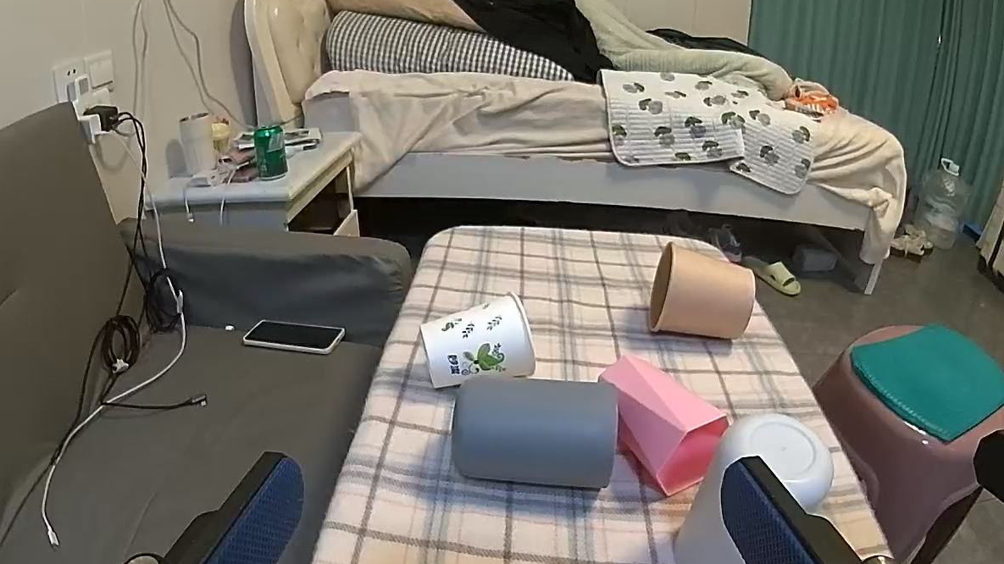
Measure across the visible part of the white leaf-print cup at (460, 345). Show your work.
Actual size ≈ 8.3 cm
Edges: (422, 353), (530, 333)
Size in the image = √((530 − 422)² + (353 − 333)²) = 110 px
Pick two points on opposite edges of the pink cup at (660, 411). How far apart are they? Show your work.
Actual size ≈ 5.8 cm
Edges: (632, 454), (680, 383)
Size in the image = √((680 − 632)² + (454 − 383)²) = 86 px
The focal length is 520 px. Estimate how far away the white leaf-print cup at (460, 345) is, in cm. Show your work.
Distance from the camera = focal length × actual size / size in the image = 520 × 8.3 / 110 = 39.2 cm
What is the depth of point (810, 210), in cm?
143.1
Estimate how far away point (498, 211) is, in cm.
158.6
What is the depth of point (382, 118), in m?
1.369
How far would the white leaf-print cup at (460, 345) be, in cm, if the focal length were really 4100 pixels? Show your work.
Distance from the camera = focal length × actual size / size in the image = 4100 × 8.3 / 110 = 309.4 cm
